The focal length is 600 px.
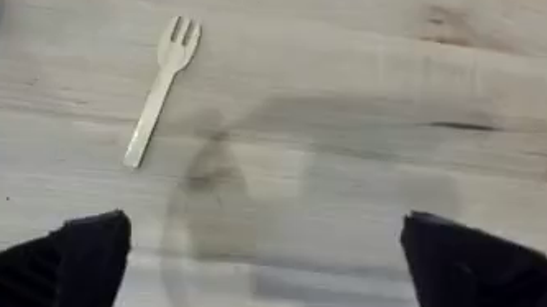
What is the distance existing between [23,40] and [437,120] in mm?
303

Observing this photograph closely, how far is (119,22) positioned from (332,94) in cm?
16.1

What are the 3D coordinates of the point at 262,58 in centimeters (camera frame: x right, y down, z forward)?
(-0.9, -6.8, 43.7)

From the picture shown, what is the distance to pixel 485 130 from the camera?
0.451 meters

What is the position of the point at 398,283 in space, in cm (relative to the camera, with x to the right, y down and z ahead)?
(9.4, 9.8, 44.9)

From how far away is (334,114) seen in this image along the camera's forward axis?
0.442m

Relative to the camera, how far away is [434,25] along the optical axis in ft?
1.464

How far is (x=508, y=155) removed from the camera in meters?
0.453

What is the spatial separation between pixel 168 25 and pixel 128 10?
2.9cm

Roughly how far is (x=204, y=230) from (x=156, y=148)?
69 mm

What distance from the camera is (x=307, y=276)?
17.48 inches

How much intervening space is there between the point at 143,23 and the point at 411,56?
0.638ft

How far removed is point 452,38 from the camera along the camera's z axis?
1.468ft

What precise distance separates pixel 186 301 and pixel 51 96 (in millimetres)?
177

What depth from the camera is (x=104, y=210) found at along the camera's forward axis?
1.415 feet

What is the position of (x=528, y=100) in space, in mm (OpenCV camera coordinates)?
(189, -39, 453)

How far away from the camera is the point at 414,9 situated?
1.459 ft

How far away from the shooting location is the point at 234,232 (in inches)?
17.28
